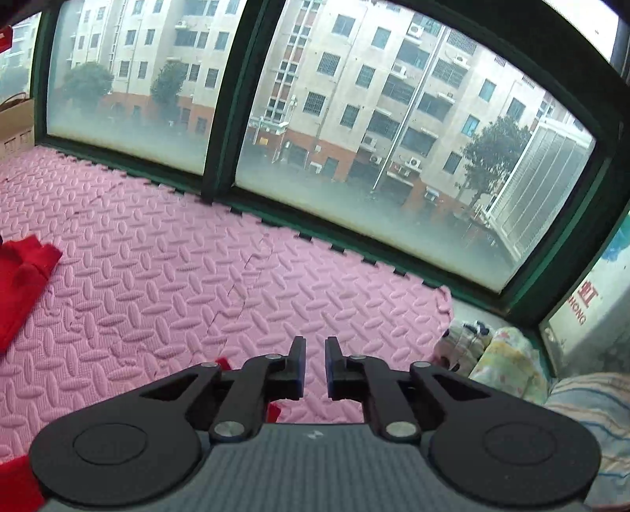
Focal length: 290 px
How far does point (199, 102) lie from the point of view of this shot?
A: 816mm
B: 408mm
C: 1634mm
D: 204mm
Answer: B
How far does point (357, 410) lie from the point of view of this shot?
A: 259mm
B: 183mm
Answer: A
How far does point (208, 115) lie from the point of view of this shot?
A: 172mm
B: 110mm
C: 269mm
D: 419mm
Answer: D
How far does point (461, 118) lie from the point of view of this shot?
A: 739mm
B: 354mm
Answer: B
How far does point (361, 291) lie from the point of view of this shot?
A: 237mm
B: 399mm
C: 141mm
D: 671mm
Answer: B
